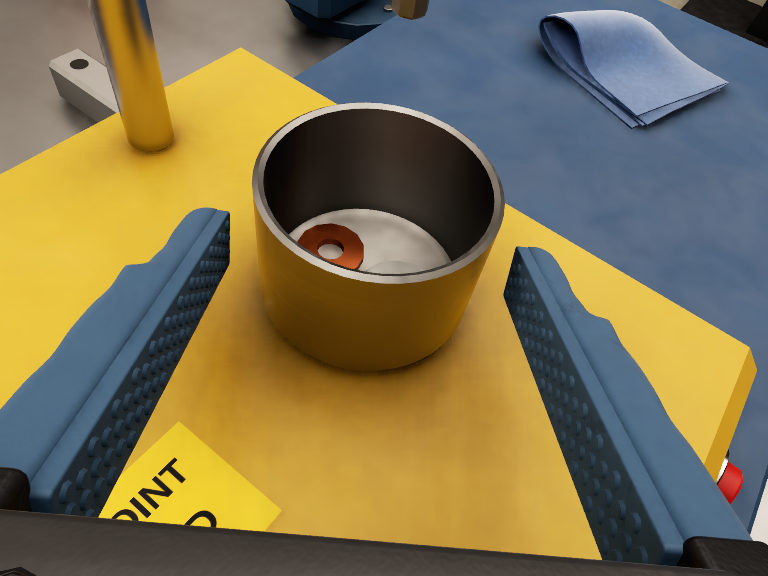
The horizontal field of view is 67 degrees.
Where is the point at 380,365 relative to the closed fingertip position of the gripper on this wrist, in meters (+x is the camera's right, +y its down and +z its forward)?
(0.002, 0.034, 0.011)

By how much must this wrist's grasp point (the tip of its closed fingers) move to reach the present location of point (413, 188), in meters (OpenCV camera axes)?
(0.014, -0.026, 0.039)

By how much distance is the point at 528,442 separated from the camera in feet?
0.583

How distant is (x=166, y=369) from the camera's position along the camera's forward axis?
118 mm

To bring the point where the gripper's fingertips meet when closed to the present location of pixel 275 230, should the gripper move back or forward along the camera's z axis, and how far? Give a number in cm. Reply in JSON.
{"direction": "back", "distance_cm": 1.9}

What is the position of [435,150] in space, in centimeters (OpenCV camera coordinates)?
(1.7, -4.5, 19.0)

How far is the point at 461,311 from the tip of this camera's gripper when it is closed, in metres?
0.035

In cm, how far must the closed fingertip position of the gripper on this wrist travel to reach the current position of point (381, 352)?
2.9

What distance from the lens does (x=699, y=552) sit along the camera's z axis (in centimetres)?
7.7

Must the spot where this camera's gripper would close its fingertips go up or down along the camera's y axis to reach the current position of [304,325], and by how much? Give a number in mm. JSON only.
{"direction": "down", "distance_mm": 21}

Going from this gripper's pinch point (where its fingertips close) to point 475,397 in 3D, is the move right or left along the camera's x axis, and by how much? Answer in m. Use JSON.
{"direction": "right", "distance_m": 0.033}

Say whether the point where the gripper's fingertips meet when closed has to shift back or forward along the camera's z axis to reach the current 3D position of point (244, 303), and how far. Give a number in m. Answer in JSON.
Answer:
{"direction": "forward", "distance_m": 0.027}

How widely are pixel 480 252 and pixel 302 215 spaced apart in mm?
80

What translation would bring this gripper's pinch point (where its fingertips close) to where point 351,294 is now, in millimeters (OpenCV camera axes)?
(-5, 11, -19)

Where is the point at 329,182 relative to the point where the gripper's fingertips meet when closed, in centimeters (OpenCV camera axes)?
(-1.6, -2.8, 3.7)

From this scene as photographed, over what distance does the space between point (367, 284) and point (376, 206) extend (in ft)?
0.266

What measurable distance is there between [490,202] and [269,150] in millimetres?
66

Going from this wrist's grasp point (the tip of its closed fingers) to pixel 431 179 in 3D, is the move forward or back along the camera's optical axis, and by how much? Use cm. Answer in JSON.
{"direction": "forward", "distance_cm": 3.2}

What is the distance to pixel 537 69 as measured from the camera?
409 mm

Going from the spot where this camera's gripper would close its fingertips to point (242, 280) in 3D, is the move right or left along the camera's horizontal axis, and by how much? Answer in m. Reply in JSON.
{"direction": "left", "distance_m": 0.045}
